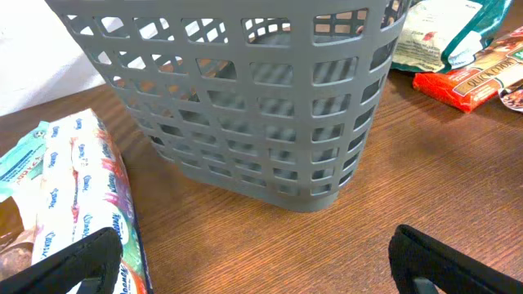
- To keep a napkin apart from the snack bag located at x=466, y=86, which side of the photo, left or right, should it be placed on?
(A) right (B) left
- B
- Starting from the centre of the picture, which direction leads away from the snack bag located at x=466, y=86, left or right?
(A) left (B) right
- A
